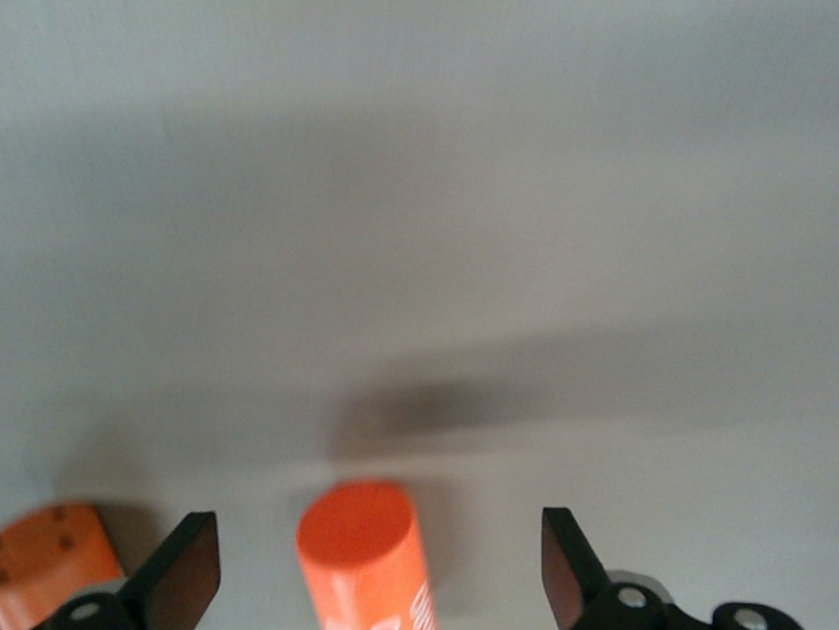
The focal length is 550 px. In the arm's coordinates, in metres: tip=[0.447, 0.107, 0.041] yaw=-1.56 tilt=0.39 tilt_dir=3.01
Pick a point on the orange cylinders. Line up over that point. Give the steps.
Orange cylinders: pixel (364, 555)
Going straight down, the gripper lands at: (397, 415)
Offset right in the picture ≈ -0.010 m
Offset up in the picture ≈ -0.035 m
Picture right, in the arm's axes = (cos(yaw), sin(yaw)) = (cos(-1.56), sin(-1.56)) = (0.011, -1.000)
Picture up, in the arm's axes = (-sin(yaw), cos(yaw)) = (1.000, 0.011)
Move = offset right × picture right + offset up × picture up = -0.010 × (0.011, -1.000) + (-0.035) × (1.000, 0.011) = (-0.035, 0.010) m
New position = tip + move = (0.447, 0.107) + (-0.035, 0.010) = (0.412, 0.117) m
Length of the move = √((-0.035)² + 0.010²) = 0.036 m
Lined up to begin with (within 0.02 m)? 0.036 ≥ 0.02, so no
